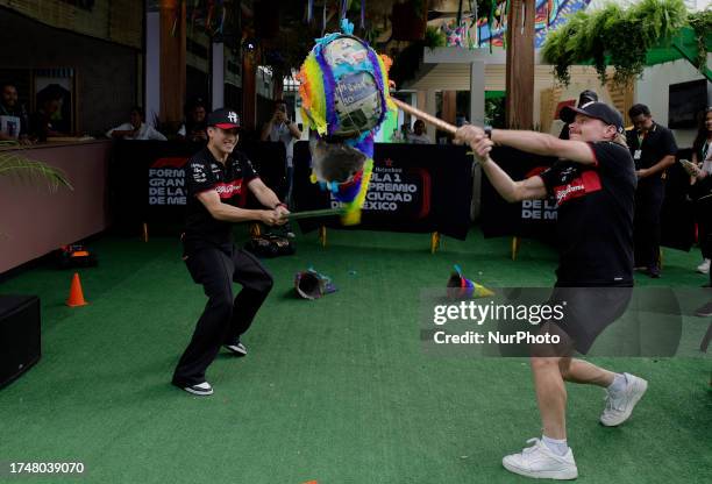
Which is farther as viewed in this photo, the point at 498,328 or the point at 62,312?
the point at 62,312

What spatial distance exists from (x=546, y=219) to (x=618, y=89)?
1020 cm

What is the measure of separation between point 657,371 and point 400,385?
6.36ft

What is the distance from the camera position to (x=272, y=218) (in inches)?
204

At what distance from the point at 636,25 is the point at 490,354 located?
9.30 metres

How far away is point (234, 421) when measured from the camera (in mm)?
4688

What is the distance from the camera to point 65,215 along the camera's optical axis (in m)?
9.98

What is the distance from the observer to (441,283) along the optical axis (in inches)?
352

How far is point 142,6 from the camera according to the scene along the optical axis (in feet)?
55.4

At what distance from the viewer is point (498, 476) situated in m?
4.00

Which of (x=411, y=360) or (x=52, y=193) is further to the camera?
(x=52, y=193)

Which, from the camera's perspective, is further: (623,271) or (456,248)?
(456,248)

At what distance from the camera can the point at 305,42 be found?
22156 millimetres

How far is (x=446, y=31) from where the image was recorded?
23969 millimetres

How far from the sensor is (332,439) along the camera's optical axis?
442 centimetres

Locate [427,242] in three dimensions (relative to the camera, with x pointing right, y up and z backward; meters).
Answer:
(1.07, -0.01, -11.84)

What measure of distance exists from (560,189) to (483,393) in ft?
5.55

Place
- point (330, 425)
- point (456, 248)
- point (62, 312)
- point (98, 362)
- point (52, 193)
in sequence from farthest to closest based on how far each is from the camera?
point (456, 248), point (52, 193), point (62, 312), point (98, 362), point (330, 425)

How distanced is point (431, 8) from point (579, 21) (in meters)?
4.48

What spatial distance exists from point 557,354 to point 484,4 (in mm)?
10679

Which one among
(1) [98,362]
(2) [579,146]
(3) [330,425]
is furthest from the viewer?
(1) [98,362]

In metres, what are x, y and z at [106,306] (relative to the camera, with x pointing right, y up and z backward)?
(-2.39, -0.62, -7.54)

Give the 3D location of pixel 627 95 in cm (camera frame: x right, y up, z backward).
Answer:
(690, 371, -2002)
